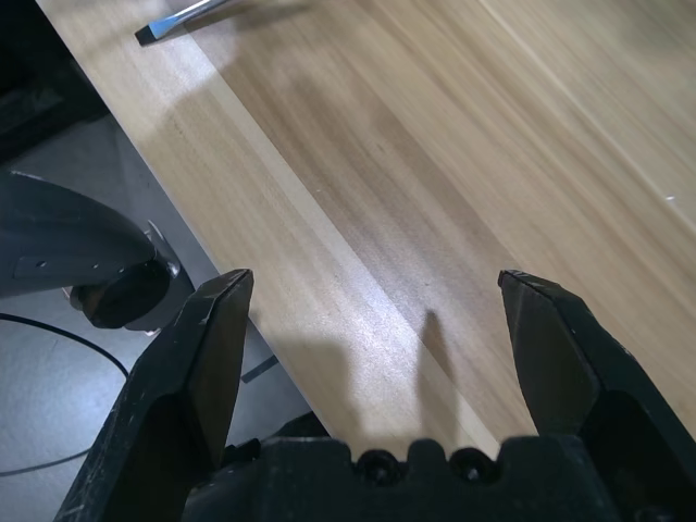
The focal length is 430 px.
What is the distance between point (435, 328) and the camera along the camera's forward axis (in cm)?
18.2

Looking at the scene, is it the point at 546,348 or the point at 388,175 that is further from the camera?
the point at 388,175

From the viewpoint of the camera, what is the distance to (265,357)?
72.9 centimetres

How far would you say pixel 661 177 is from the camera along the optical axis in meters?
0.203

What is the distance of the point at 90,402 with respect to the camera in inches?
29.02

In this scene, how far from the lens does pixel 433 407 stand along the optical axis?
17.4 centimetres

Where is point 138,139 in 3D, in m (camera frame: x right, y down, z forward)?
(-0.095, -0.055, 0.200)

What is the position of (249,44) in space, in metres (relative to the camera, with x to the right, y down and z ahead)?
(-0.047, -0.107, 0.217)

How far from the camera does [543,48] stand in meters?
0.221

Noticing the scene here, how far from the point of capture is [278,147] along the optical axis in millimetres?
202

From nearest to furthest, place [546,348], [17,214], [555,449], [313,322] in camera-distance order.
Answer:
[555,449] < [546,348] < [313,322] < [17,214]

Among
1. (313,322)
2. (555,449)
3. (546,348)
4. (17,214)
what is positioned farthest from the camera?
(17,214)

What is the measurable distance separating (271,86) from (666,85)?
0.646 feet

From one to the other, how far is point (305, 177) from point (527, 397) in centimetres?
13.2

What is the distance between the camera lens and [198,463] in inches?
3.38

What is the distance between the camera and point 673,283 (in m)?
0.191

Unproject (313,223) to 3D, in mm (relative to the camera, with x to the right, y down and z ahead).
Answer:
(-13, -15, 192)

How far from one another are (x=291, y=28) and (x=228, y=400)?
0.192 meters

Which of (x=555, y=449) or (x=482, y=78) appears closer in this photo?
(x=555, y=449)

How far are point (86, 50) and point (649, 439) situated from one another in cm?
26.2

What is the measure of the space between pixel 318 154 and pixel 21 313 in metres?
0.819

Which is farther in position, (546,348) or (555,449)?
(546,348)
